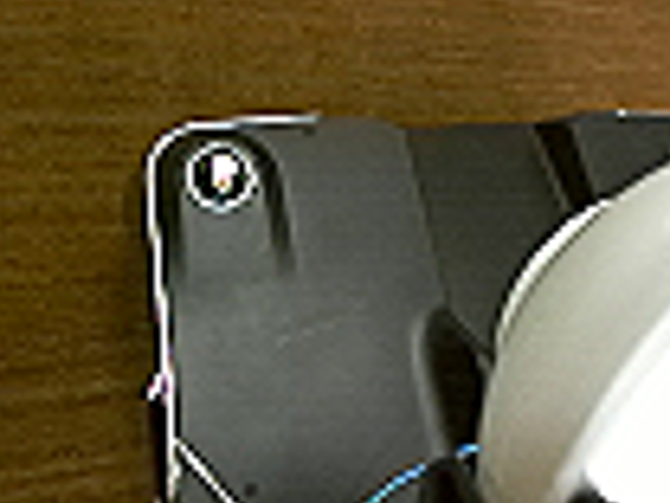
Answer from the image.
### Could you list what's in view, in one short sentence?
There is a dark grey plate-like part with a round fitting in its corner, a curved pale object, a bit of blue line and a brown wood-grain surface.

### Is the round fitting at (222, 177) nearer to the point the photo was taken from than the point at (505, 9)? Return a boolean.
True

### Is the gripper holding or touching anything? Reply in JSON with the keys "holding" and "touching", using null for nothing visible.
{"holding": null, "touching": null}

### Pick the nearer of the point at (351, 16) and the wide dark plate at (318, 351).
The wide dark plate at (318, 351)

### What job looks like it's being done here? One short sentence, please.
It isn't clear what task is going on, as only still parts on a wooden surface can be seen.

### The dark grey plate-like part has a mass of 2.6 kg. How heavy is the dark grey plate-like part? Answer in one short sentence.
The dark grey plate-like part has a mass of 2.6 kg.

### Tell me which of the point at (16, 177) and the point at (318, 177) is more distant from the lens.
The point at (16, 177)

